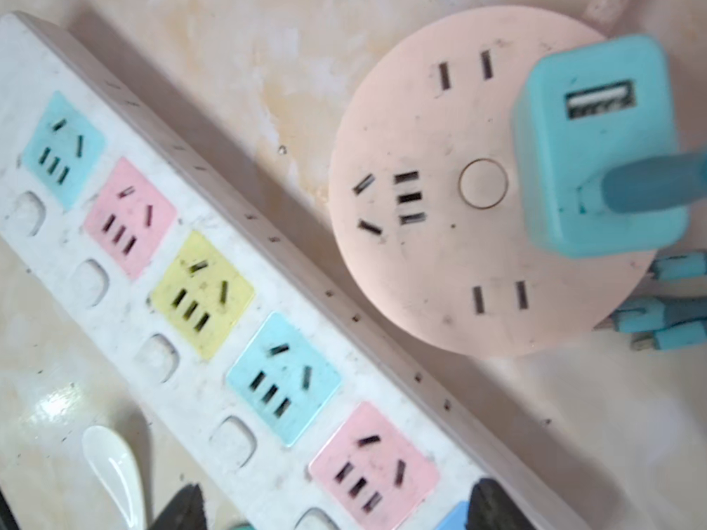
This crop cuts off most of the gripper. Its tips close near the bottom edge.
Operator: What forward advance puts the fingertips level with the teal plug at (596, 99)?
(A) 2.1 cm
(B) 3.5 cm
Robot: B
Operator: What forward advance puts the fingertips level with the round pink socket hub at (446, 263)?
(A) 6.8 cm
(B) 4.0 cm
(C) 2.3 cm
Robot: A
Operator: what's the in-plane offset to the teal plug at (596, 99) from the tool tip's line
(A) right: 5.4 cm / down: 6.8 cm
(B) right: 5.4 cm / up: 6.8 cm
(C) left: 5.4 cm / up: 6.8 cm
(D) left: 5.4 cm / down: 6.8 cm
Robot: B
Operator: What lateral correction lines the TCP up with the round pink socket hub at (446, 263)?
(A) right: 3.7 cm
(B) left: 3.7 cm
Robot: A
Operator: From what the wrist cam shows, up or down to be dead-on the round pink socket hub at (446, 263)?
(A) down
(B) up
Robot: B
